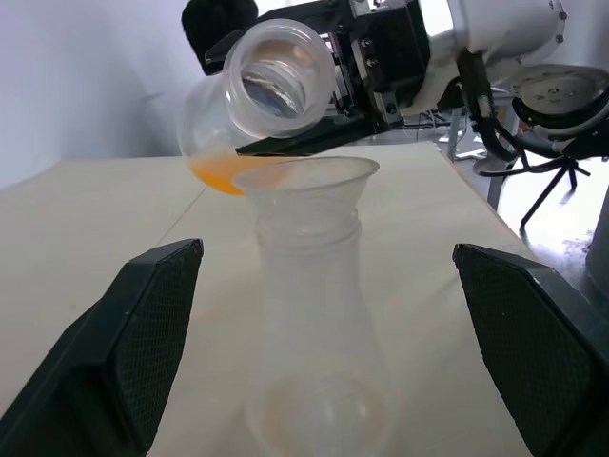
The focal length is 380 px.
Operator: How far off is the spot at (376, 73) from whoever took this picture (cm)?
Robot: From where the picture was taken, the spot at (376, 73) is about 17.0 cm away.
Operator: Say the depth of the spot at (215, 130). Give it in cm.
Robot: From where the picture was taken, the spot at (215, 130) is about 18.8 cm away.
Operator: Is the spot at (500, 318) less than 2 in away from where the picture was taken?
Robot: No
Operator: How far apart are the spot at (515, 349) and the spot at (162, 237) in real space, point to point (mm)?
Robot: A string stretched from the spot at (515, 349) to the spot at (162, 237) would measure 438 mm.
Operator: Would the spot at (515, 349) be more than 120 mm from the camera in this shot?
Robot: No
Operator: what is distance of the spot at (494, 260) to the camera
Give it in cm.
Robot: The camera is separated from the spot at (494, 260) by 8.3 cm.
